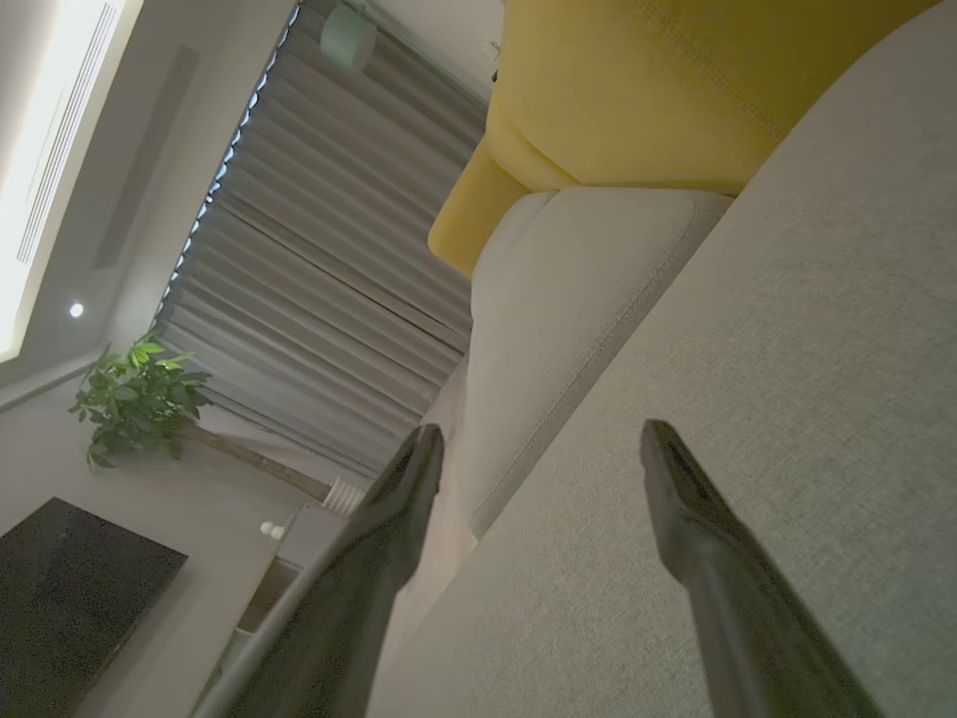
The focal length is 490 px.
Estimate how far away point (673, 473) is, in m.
0.087
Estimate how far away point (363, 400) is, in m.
3.790
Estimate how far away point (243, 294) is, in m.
3.432
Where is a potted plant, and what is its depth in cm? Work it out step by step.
Pixel: (136, 399)
Edge pixels: (104, 466), (166, 356)
Apparent size = √((166 − 104)² + (466 − 356)²) = 126 px
Physical size ≈ 70.8 cm
Depth = focal length × physical size / apparent size = 490 × 70.8 / 126 = 275.3 cm
